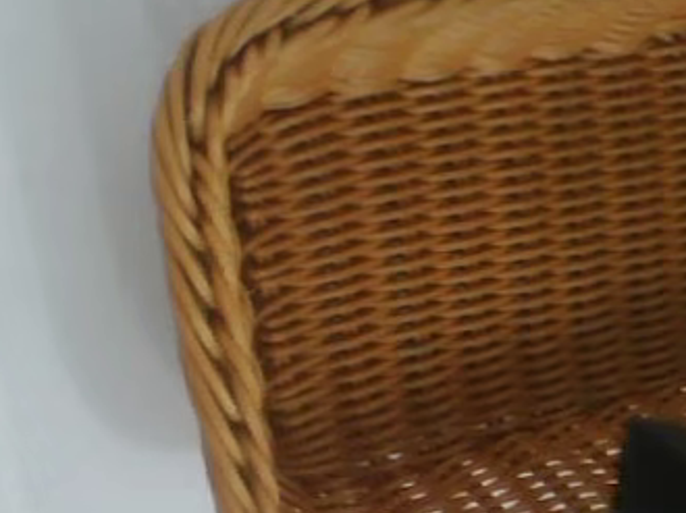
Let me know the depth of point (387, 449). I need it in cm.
Depth: 33.3 cm.
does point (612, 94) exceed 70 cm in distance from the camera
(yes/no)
No
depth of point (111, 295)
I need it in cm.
30.6 cm or so.
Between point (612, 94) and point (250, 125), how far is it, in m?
Straight line: 0.121 m.
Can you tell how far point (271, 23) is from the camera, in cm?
Around 21.6 cm.
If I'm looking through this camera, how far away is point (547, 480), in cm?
Maybe 33.6 cm.
